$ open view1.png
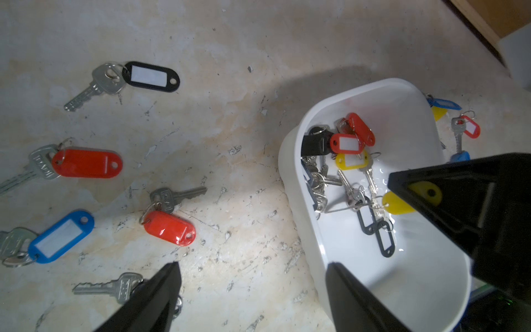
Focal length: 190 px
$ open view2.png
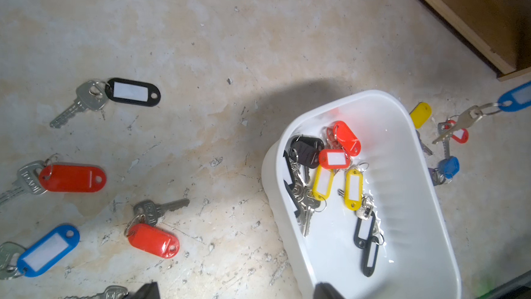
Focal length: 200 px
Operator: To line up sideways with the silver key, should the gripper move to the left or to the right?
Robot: left
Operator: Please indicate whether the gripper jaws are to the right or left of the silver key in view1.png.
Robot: right
